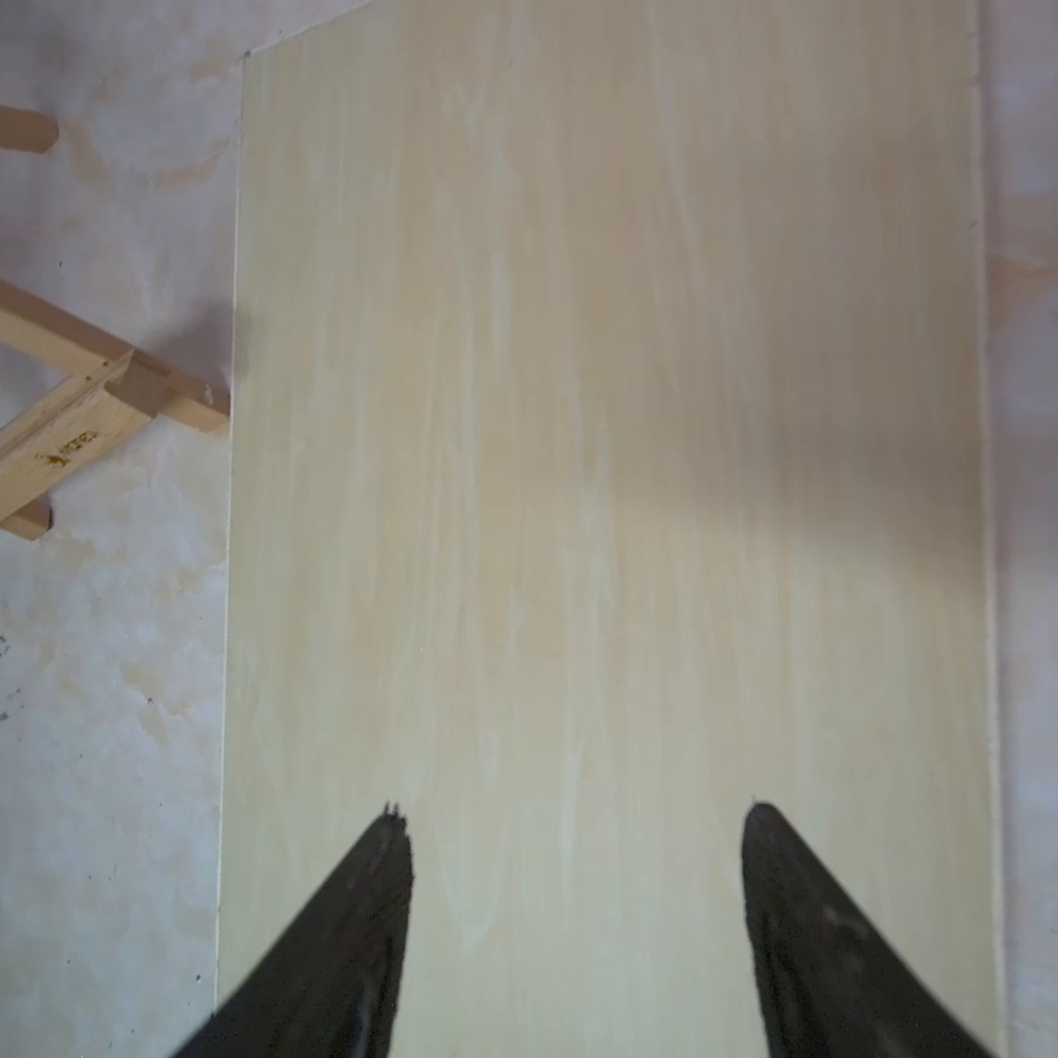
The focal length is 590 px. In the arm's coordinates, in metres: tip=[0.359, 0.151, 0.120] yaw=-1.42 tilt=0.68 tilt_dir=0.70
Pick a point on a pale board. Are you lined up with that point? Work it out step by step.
Pale board: pixel (611, 494)
Where the gripper would land if lowered vertically: (707, 710)
Error right in the image ~ -0.032 m
Error up in the image ~ 0.068 m
Image right, in the arm's axes = (cos(yaw), sin(yaw)) = (cos(-1.42), sin(-1.42)) = (0.150, -0.989)
Image up, in the arm's axes = (-sin(yaw), cos(yaw)) = (0.989, 0.150)
Move = error right * image right + error up * image up = -0.032 * (0.150, -0.989) + 0.068 * (0.989, 0.150) = (0.062, 0.042) m
Goal = tip + move = (0.359, 0.151) + (0.062, 0.042) = (0.421, 0.193) m
Distance to move = sqrt(0.062**2 + 0.042**2) = 0.075 m
Lined up (within 0.02 m)? 0.075 >= 0.02, so no
